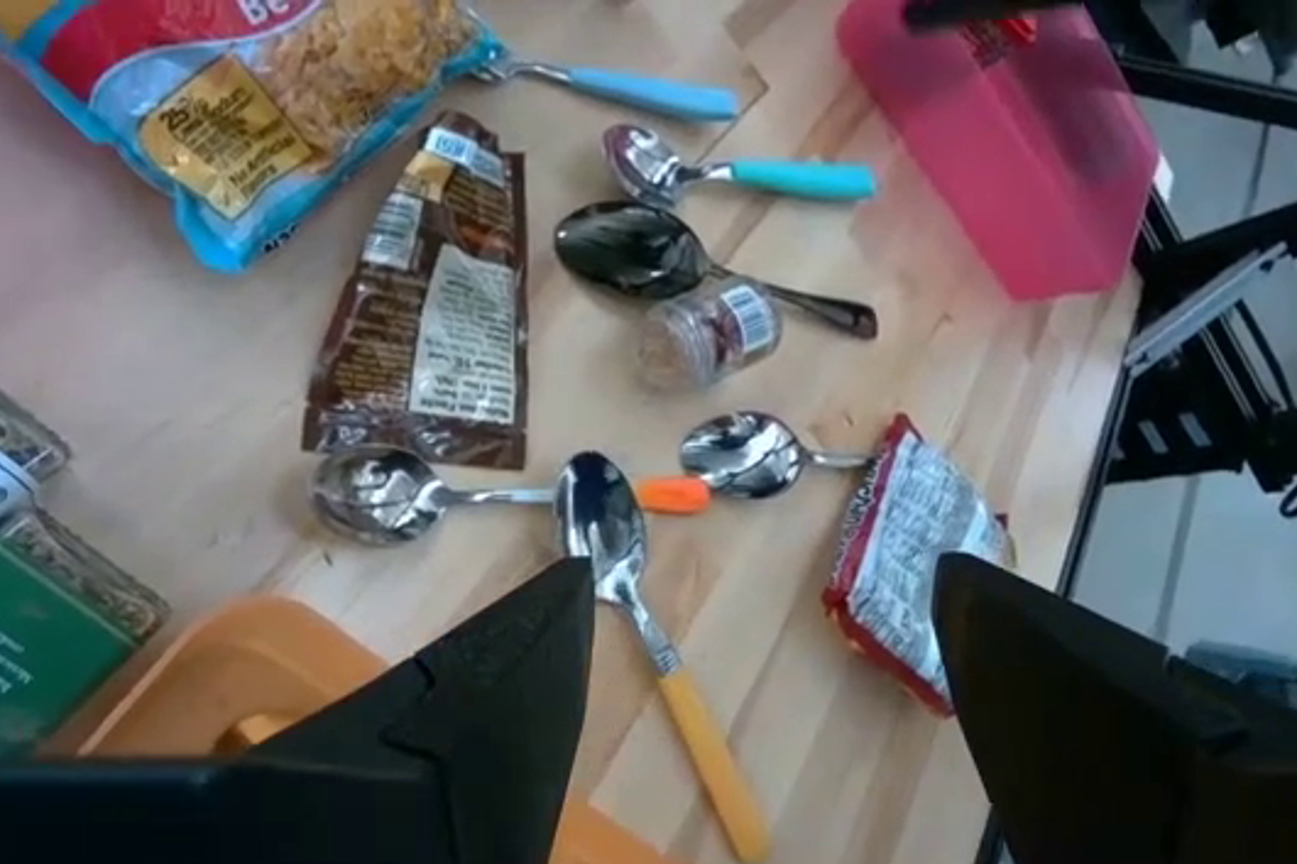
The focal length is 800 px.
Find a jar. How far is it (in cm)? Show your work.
Pixel: (715, 329)
Edges: (638, 364), (773, 306)
Span in the image = sqrt((773 - 638)^2 + (364 - 306)^2) = 147 px
Actual span: about 6.5 cm
Depth = focal length * actual span / span in the image = 800 * 6.5 / 147 = 35.4 cm
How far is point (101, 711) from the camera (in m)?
0.213
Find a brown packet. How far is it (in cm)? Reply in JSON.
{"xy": [422, 365], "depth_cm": 28.6}
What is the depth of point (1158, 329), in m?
0.672
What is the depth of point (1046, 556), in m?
0.531
